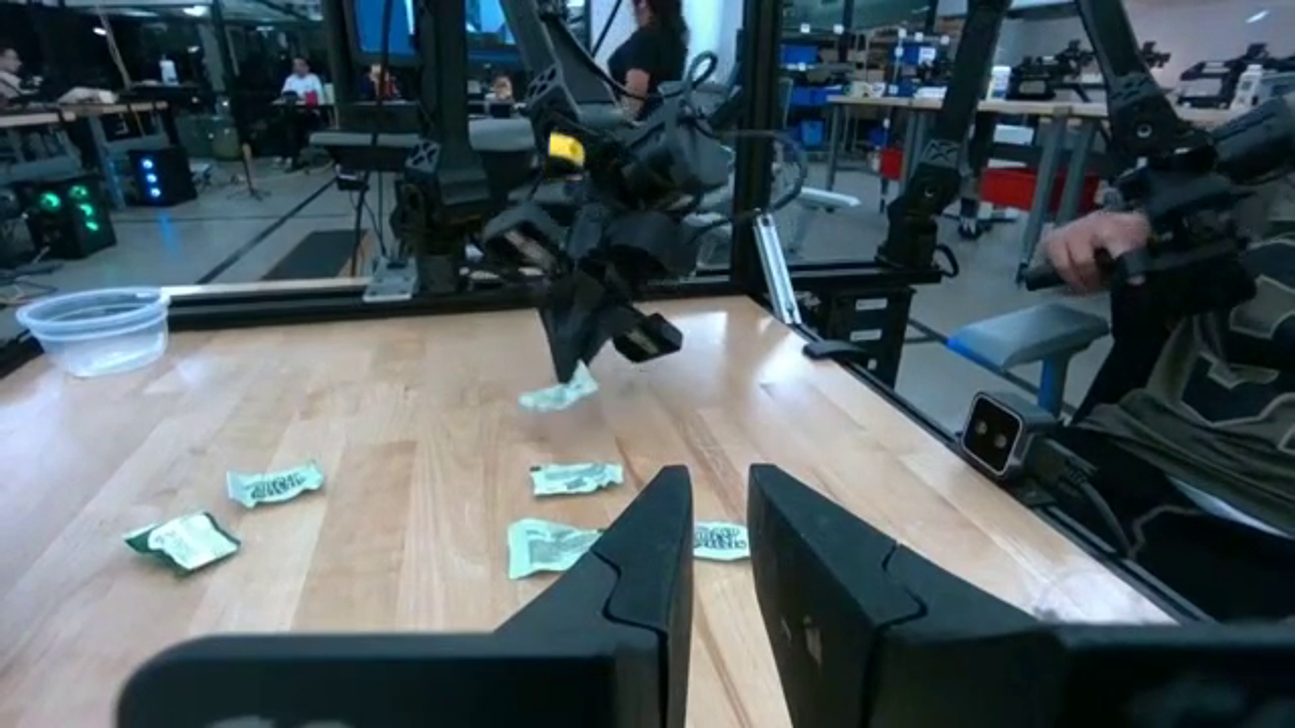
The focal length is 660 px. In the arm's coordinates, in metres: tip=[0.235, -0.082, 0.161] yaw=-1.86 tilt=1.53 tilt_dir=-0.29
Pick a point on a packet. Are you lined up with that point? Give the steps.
Packet: pixel (563, 389)
Going straight down, the gripper lands: below the picture
Gap right in the picture ≈ -0.078 m
Gap up in the picture ≈ 0.385 m
Picture right, in the arm's axes = (cos(yaw), sin(yaw)) = (cos(-1.86), sin(-1.86)) = (-0.285, -0.958)
Picture up, in the arm's axes = (-sin(yaw), cos(yaw)) = (0.958, -0.285)
Move = gap right × picture right + gap up × picture up = -0.078 × (-0.285, -0.958) + 0.385 × (0.958, -0.285) = (0.391, -0.035) m
New position = tip + move = (0.235, -0.082) + (0.391, -0.035) = (0.626, -0.117) m
Distance to move = √(0.391² + (-0.035)²) = 0.393 m
Lined up (within 0.02 m)? 0.393 ≥ 0.02, so no
